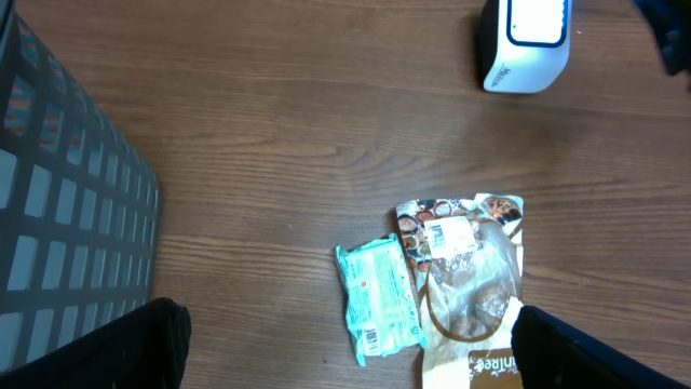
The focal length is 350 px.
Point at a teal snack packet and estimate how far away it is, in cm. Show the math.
Location: (382, 322)
Edge pixels: (363, 245), (392, 354)
Size in the image = sqrt((392 - 363)^2 + (354 - 245)^2) = 113 px
Real size ≈ 11.4 cm
Depth = focal length * real size / size in the image = 350 * 11.4 / 113 = 35.3 cm
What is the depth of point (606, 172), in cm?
44.7
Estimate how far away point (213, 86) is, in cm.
43.2
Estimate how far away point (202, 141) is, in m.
0.414
